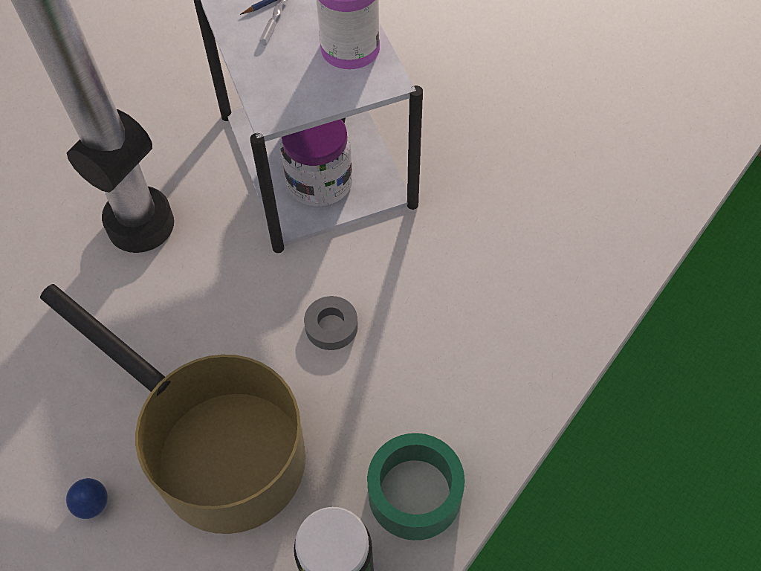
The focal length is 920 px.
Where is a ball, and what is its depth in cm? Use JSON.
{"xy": [86, 498], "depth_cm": 97.1}
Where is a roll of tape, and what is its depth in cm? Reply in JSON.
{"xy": [429, 455], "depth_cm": 100.8}
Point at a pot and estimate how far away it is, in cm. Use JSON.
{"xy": [209, 431], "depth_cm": 104.7}
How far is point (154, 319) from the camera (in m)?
1.13
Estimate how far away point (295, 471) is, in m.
0.97
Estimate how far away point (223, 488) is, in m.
1.01
